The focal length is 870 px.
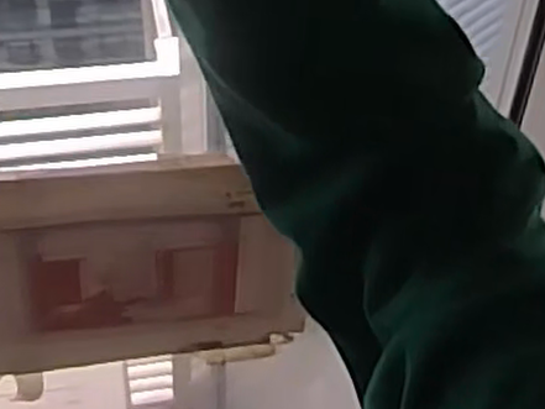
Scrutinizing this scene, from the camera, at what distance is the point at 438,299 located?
12.03 inches

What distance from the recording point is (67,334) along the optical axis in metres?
0.731

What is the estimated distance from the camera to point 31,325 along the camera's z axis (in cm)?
71.7

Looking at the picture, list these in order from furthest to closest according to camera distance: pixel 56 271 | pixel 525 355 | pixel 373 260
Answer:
pixel 56 271 → pixel 373 260 → pixel 525 355

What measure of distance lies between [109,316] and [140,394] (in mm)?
1586

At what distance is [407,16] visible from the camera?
1.035 feet

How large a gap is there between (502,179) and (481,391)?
8.4 centimetres

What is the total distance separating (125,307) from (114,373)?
0.631m

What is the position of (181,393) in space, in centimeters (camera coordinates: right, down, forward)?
(-24.5, 50.4, 232.3)

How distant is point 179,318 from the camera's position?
0.749 metres

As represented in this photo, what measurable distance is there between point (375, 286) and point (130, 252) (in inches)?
15.52

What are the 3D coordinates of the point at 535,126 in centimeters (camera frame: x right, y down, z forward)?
(19.8, -5.9, 66.5)

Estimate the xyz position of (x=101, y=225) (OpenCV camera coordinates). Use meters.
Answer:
(-0.134, 0.017, 0.682)

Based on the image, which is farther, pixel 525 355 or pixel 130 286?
pixel 130 286

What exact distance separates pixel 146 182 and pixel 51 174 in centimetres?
7.1

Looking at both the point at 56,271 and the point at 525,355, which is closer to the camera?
the point at 525,355

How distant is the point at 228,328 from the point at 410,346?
48.9 cm

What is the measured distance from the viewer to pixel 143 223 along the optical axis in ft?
2.247

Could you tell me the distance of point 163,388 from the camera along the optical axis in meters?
2.269

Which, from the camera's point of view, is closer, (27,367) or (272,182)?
(272,182)

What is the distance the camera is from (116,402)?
1319 mm

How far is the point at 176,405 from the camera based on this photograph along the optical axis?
7.742ft

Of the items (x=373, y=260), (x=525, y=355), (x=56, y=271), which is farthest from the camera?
(x=56, y=271)
